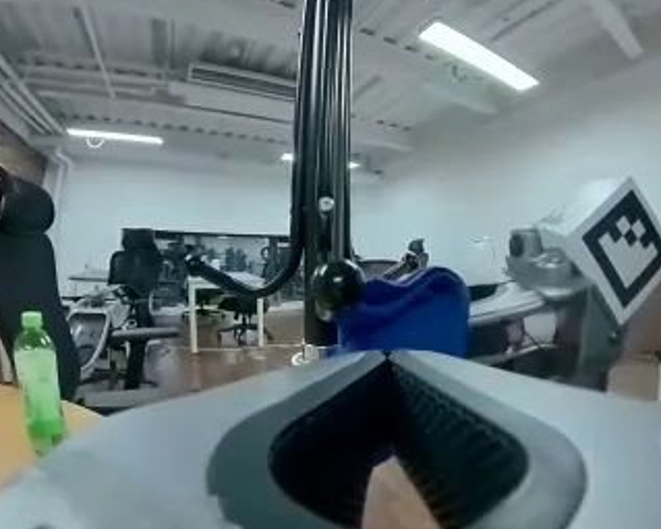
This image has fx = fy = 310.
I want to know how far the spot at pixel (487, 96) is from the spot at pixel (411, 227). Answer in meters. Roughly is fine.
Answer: 2.3
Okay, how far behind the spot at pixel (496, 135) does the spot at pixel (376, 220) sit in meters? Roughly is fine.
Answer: 2.3
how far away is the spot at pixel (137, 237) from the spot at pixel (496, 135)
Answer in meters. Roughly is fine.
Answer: 3.9
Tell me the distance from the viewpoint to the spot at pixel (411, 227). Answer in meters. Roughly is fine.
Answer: 4.8
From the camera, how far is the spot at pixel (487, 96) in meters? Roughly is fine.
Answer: 3.0
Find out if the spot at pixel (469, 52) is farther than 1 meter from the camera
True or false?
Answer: true
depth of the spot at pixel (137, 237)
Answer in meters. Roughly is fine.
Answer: 2.5
